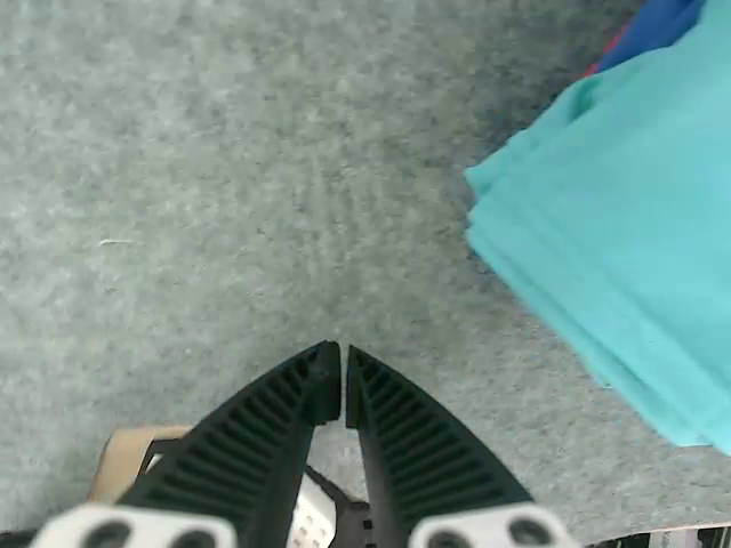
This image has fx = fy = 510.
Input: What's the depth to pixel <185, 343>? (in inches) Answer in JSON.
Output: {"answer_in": 9.4}
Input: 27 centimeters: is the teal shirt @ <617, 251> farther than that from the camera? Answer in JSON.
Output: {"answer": false}
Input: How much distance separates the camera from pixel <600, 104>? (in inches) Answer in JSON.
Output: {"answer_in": 6.1}
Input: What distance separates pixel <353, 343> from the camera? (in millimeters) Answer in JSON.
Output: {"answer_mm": 239}
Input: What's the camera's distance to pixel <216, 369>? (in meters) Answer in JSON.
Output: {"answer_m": 0.243}
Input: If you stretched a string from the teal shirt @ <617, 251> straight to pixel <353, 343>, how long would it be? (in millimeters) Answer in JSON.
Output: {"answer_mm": 121}
